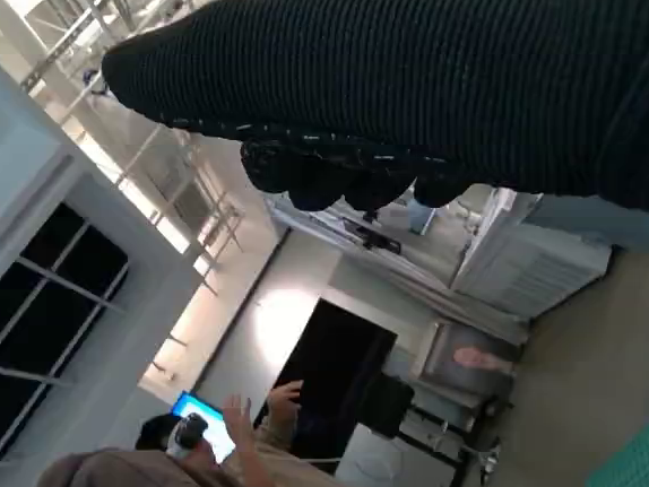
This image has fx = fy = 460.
does the spot at column 143, row 97 sit closer to the lens than the spot at column 589, row 157 does
nope
the depth at the spot at column 185, row 119? Report lengths in centimeters.
8.5 cm
how far away is the spot at column 554, row 92 from the camera in this shot
Report lengths in centimeters.
6.0 cm
How far apart, point to point, are the spot at column 143, row 97 and the spot at column 343, row 110? Report lengths in centimeters.
4.1 cm
From the camera, how far is the spot at column 437, row 99? Report lengths in centimeters.
6.6 cm
What's the straight distance from the spot at column 185, row 119 over to the spot at column 437, row 99? Report lengths in centimeters.
4.6 cm
If I'm looking through this camera, how far away is the spot at column 343, row 110? Report lengths in centimeters.
7.1 cm
From the camera, how far is the spot at column 352, row 131? Report lengths in centimeters.
7.2 cm
